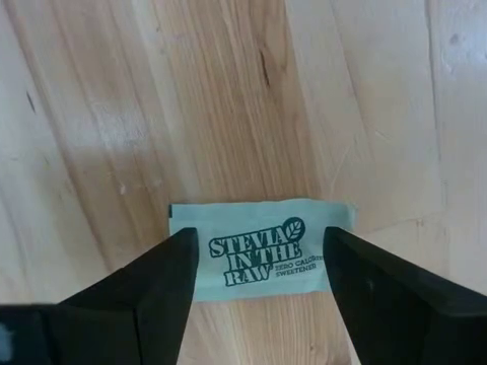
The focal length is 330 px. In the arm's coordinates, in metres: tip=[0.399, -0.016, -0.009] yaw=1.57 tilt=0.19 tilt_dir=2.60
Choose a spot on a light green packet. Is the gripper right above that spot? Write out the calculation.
Light green packet: pixel (260, 249)
Spot straight below the gripper: (262, 243)
Offset right in the picture ≈ -0.001 m
Offset up in the picture ≈ -0.002 m
Picture right, in the arm's axes = (cos(yaw), sin(yaw)) = (cos(1.57), sin(1.57)) = (0.001, 1.000)
Picture up, in the arm's axes = (-sin(yaw), cos(yaw)) = (-1.000, 0.001)
Move = offset right * picture right + offset up * picture up = -0.001 * (0.001, 1.000) + (-0.002) * (-1.000, 0.001) = (0.002, -0.001) m
New position = tip + move = (0.399, -0.016) + (0.002, -0.001) = (0.401, -0.017) m
Length of the move = sqrt(0.002^2 + (-0.001)^2) = 0.002 m
Lined up (within 0.02 m)? 0.002 < 0.02, so yes
